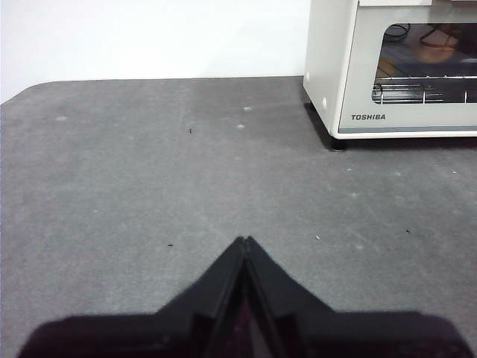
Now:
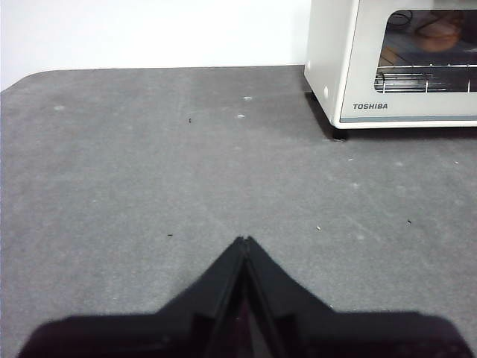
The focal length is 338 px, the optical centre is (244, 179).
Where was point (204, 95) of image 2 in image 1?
[204, 106]
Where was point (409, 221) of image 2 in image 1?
[408, 230]
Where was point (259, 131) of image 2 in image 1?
[259, 141]
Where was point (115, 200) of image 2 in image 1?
[115, 210]
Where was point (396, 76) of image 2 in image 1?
[393, 87]
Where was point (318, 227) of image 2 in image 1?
[317, 237]
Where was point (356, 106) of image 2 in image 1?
[354, 117]
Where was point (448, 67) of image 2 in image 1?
[444, 78]
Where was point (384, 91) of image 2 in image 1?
[382, 102]
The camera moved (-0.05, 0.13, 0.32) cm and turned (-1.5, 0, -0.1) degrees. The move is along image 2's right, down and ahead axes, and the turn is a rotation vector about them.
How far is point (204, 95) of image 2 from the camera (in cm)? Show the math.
Same point in image 1: (204, 106)
Lens distortion: small
With the camera's turn undone = (204, 106) rotated by (1.5, 0, 0.1) degrees = (204, 97)
Disparity in y = 97 - 95 = 2 px, too small to triangulate
Depth ≈ 57.8 cm
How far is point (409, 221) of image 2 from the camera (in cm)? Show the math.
Same point in image 1: (408, 230)
Lens distortion: small
With the camera's turn undone = (408, 230) rotated by (1.5, 0, 0.1) degrees = (407, 221)
Disparity in x = 407 - 409 = -2 px, too small to triangulate
Depth ≈ 31.3 cm
